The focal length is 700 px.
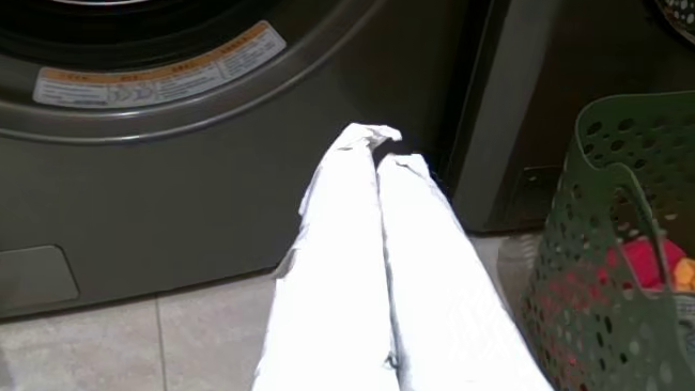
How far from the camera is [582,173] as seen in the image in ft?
2.216

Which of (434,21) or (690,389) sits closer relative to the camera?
(690,389)

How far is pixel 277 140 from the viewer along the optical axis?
0.733 meters

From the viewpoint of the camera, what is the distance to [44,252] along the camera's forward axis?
2.442 feet

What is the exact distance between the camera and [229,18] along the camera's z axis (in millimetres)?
655

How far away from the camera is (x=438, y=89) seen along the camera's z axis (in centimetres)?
77.9

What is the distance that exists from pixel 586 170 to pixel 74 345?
24.10 inches

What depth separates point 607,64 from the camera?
30.68 inches

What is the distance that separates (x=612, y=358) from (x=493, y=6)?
1.213 ft

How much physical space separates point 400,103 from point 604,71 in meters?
0.232

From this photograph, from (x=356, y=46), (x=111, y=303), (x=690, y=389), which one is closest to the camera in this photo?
(x=690, y=389)

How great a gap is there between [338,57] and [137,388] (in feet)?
1.456

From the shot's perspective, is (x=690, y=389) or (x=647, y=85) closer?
(x=690, y=389)

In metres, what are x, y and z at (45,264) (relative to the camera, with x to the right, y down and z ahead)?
(-0.338, 0.076, 0.756)

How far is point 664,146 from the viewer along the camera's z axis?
31.52 inches

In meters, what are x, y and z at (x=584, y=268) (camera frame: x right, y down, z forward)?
(0.229, 0.071, 0.693)

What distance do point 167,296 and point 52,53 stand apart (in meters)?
0.369

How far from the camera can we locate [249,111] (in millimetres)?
691

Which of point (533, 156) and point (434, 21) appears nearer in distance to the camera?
point (434, 21)

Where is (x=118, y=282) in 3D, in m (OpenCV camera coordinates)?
(-0.277, 0.104, 0.820)

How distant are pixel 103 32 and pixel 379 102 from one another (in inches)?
11.31

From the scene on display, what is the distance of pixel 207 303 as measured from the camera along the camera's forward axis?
87.9 cm

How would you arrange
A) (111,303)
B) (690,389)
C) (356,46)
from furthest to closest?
(111,303) > (356,46) > (690,389)
